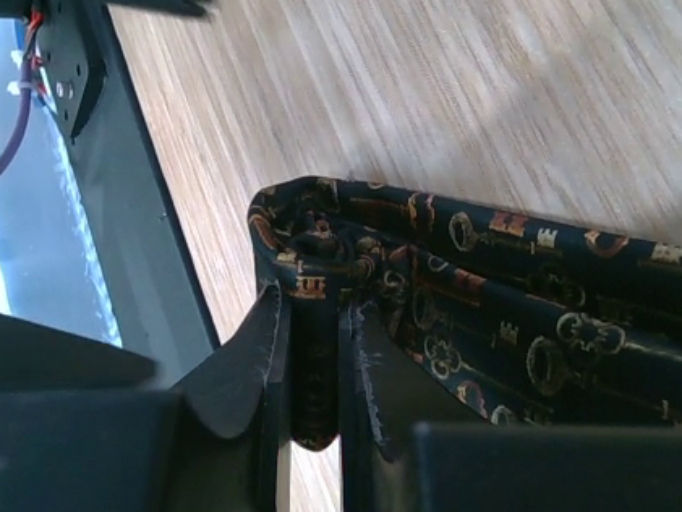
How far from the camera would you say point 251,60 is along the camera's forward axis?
199 mm

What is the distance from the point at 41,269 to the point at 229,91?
35.4cm

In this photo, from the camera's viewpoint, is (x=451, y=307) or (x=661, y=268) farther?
(x=451, y=307)

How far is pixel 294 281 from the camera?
12.1cm

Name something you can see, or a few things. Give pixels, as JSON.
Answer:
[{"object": "tie", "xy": [588, 308]}]

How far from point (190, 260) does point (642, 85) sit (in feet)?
0.667

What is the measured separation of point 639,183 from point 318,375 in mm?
66

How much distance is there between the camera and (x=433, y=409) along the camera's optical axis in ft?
0.263

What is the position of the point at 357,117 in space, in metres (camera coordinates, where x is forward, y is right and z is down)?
(0.163, 0.004, -0.036)

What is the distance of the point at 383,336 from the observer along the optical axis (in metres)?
0.111

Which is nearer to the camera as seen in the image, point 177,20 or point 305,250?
point 305,250

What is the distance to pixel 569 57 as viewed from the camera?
0.113 meters

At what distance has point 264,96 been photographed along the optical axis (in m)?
0.197

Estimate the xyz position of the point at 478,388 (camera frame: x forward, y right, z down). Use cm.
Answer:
(13.4, 2.9, 2.7)

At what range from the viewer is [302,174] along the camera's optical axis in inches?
7.41

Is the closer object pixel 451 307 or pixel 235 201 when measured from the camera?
pixel 451 307

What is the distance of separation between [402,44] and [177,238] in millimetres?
158

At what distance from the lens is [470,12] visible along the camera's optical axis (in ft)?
0.420
